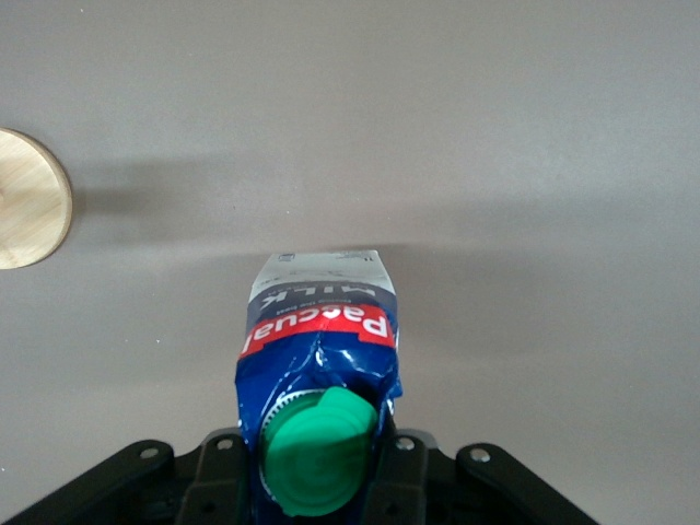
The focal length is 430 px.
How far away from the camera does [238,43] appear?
1.205 feet

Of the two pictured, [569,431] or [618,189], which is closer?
[618,189]

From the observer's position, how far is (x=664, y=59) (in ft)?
1.26

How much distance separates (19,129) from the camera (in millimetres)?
371

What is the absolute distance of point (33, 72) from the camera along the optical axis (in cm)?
36.4

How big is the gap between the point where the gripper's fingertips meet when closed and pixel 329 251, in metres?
0.25

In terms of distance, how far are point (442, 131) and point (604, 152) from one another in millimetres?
155

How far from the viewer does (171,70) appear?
369mm

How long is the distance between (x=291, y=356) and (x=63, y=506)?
6.1 cm

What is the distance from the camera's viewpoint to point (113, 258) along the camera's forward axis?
0.39m

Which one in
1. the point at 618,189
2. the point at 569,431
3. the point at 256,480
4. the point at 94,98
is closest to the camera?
the point at 256,480

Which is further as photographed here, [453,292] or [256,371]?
[453,292]

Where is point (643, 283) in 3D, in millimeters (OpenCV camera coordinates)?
(287, 16, 415)

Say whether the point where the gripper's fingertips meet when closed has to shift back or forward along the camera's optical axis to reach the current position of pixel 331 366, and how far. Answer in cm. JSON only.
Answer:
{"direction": "back", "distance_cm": 4.0}

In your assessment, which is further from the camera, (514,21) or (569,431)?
(569,431)

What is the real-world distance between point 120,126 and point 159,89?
48mm

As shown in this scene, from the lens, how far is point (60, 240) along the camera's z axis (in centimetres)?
38.2

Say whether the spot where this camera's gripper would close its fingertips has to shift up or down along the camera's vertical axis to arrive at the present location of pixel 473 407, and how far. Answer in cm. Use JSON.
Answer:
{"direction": "down", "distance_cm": 8.0}

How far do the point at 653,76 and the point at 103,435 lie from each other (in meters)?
0.63

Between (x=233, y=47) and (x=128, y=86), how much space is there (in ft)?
0.32

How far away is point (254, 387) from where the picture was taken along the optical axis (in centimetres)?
12.2

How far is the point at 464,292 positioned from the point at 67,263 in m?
0.38

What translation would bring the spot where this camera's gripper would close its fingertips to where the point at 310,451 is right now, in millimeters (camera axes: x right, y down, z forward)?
(-1, -12, -49)

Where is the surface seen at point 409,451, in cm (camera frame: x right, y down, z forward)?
(1.5, 5.0, 11.4)

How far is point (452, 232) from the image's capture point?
40.0 centimetres

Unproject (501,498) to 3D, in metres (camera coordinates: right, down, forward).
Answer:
(0.033, 0.052, 0.094)

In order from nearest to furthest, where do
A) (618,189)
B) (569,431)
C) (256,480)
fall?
1. (256,480)
2. (618,189)
3. (569,431)
